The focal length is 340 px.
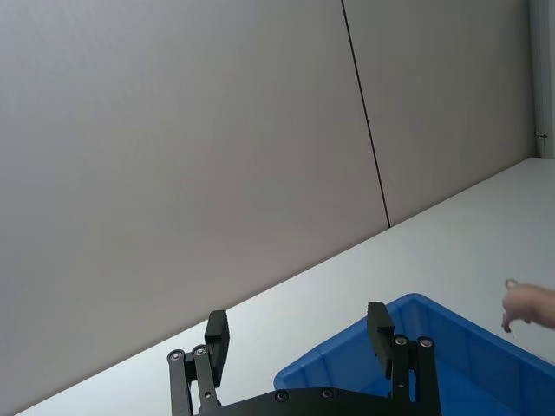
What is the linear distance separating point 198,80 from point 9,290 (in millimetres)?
382

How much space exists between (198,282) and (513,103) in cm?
75.9

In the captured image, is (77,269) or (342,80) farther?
(342,80)

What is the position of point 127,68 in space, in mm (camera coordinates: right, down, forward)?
(-205, -182, 459)

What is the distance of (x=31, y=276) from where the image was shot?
0.454 meters

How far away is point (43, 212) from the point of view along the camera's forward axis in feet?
1.470

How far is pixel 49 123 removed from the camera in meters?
0.435

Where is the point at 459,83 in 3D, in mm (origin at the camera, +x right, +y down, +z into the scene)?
(359, -238, 676)

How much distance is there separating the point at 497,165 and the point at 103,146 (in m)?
0.785

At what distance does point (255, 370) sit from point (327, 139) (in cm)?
37.6

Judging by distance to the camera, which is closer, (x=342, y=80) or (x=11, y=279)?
(x=11, y=279)

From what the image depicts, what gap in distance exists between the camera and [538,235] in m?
0.510

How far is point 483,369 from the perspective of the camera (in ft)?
0.972

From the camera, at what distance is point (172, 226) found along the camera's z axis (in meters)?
0.515

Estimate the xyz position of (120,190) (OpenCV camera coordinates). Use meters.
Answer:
(-0.223, -0.018, 0.480)

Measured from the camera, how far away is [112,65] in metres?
0.452

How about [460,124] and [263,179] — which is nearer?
[263,179]

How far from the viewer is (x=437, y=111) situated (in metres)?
0.668

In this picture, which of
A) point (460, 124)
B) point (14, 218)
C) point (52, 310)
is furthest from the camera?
point (460, 124)

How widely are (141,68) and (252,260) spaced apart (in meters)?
0.335

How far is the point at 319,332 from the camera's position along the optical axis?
1.486ft

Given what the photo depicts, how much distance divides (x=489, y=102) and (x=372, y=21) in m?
0.330

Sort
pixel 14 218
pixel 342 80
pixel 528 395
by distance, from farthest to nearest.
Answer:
1. pixel 342 80
2. pixel 14 218
3. pixel 528 395
